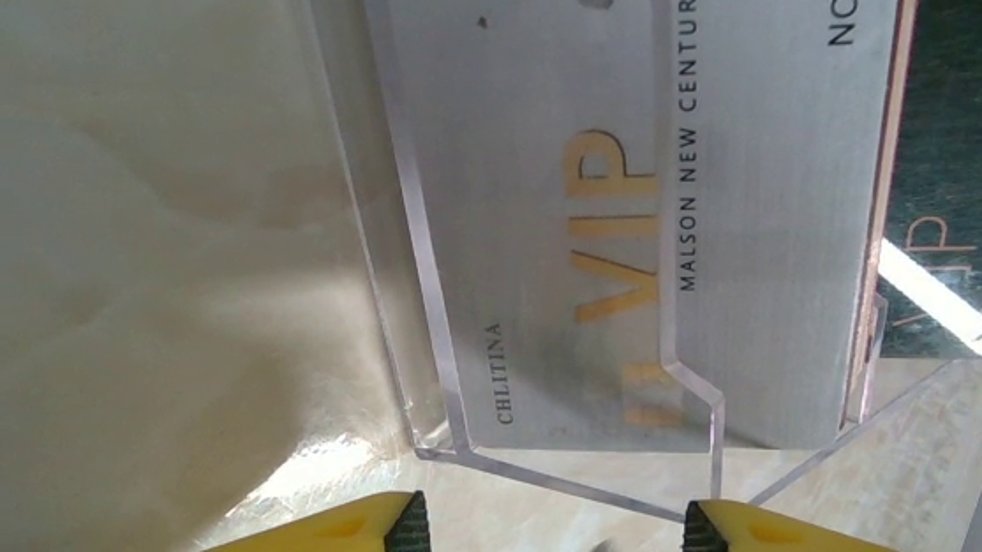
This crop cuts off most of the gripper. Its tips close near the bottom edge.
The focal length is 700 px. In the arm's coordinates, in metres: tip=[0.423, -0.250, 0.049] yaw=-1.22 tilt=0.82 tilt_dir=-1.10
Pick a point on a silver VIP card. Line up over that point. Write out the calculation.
Silver VIP card: at (640, 76)
Where the gripper would land: (418, 436)
Gap right in the image ~ 0.013 m
Gap up in the image ~ 0.058 m
Image right, in the arm's axes = (cos(yaw), sin(yaw)) = (cos(-1.22), sin(-1.22)) = (0.344, -0.939)
Image up, in the arm's axes = (-sin(yaw), cos(yaw)) = (0.939, 0.344)
Move = gap right * image right + gap up * image up = 0.013 * (0.344, -0.939) + 0.058 * (0.939, 0.344) = (0.059, 0.008) m
Target = tip + move = (0.423, -0.250) + (0.059, 0.008) = (0.482, -0.242) m
Length of the move = sqrt(0.059**2 + 0.008**2) = 0.060 m
Already lined up (within 0.02 m)? 0.060 >= 0.02, so no
